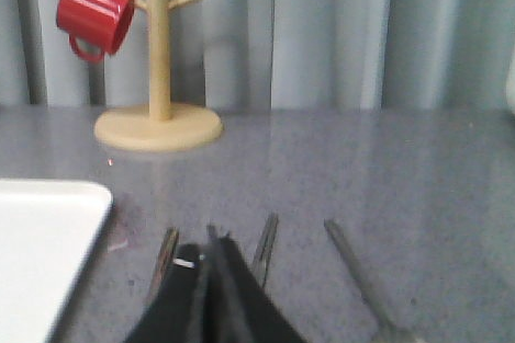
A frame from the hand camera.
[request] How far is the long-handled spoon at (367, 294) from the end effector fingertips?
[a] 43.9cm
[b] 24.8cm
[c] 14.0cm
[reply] [b] 24.8cm
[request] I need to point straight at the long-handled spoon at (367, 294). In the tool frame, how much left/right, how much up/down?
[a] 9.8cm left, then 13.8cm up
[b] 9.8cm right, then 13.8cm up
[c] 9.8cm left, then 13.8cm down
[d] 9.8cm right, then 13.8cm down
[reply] [d] 9.8cm right, then 13.8cm down
